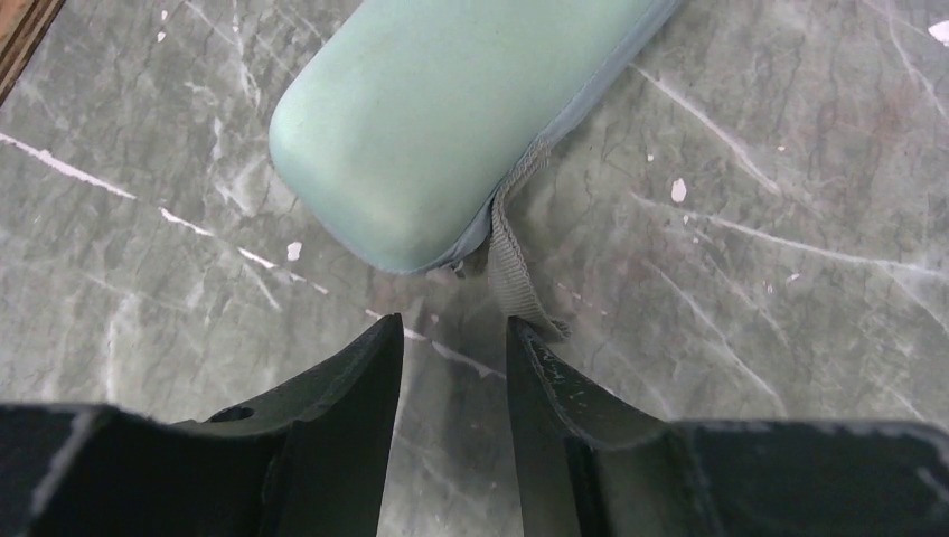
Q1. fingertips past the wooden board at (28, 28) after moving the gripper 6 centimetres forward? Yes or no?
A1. No

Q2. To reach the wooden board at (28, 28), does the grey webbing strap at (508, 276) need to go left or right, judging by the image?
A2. Left

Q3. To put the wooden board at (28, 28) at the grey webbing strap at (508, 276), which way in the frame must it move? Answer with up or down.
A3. Down

